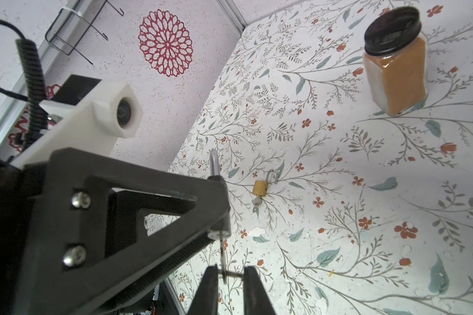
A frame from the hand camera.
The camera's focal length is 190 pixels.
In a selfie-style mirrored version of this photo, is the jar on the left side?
Yes

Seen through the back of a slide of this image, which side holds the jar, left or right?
Left

